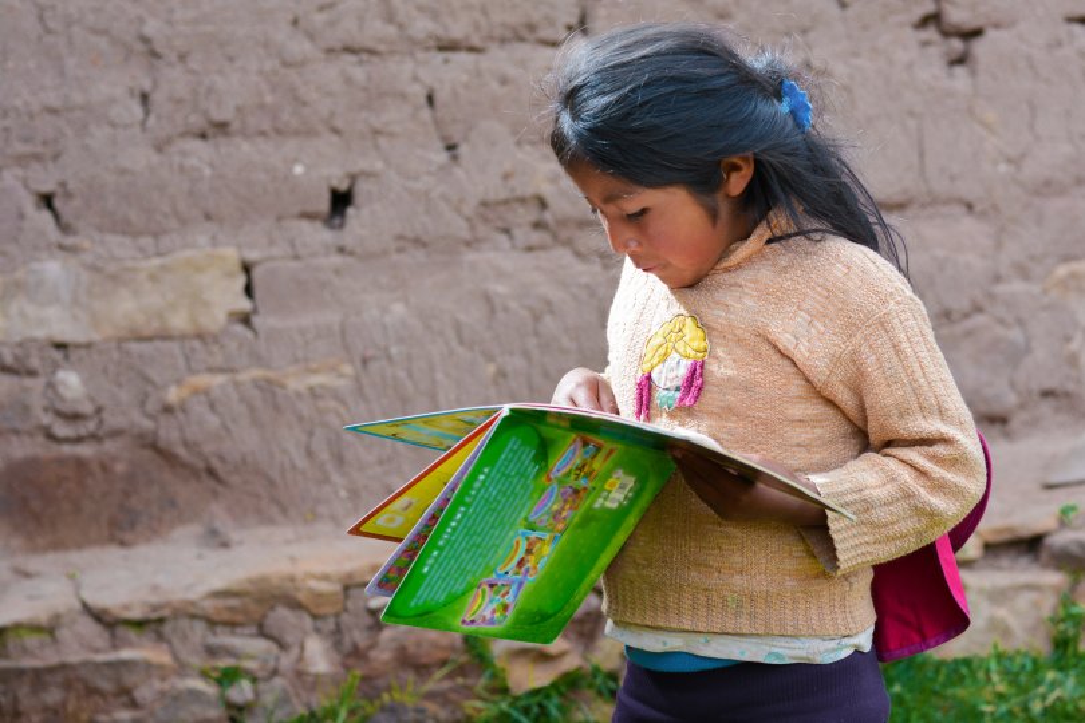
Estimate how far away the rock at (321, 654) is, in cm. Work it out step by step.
Edge pixels: (315, 633), (315, 675)
Real span ≈ 10.1 cm
Span in the image = 675 - 633 = 42 px
Focal length ≈ 1360 px
Distance = focal length × real span / span in the image = 1360 × 10.1 / 42 = 327.0 cm
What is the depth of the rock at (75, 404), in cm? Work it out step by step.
Edge pixels: (70, 368), (70, 441)
Real span ≈ 17.2 cm
Span in the image = 441 - 368 = 73 px
Distance = focal length × real span / span in the image = 1360 × 17.2 / 73 = 320.4 cm
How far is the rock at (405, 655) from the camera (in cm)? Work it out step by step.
Edge pixels: (346, 659), (462, 639)
Real span ≈ 28.0 cm
Span in the image = √((462 - 346)² + (659 - 639)²) = 118 px
Distance = focal length × real span / span in the image = 1360 × 28.0 / 118 = 322.7 cm
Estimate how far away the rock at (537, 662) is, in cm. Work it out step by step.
Edge pixels: (495, 662), (584, 662)
Real span ≈ 21.5 cm
Span in the image = 584 - 495 = 89 px
Distance = focal length × real span / span in the image = 1360 × 21.5 / 89 = 328.5 cm
